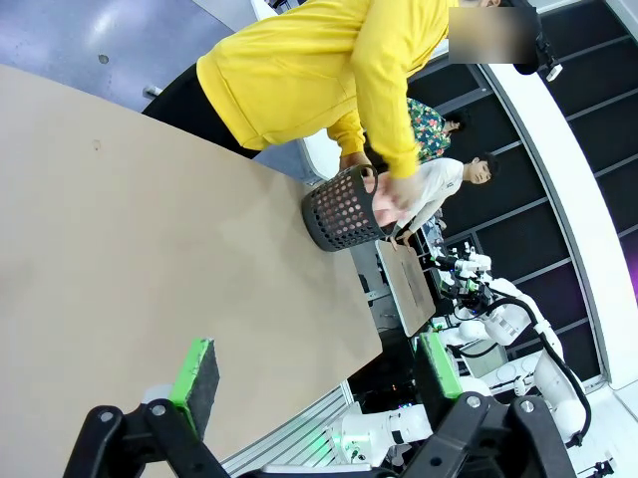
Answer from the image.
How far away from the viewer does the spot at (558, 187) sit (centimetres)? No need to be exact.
379 centimetres

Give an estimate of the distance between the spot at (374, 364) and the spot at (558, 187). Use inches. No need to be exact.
136 inches

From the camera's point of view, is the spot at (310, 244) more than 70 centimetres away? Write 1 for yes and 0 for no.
1

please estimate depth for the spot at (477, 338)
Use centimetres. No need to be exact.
187 centimetres

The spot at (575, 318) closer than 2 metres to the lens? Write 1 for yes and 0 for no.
0

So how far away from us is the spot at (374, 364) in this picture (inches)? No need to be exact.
85 inches

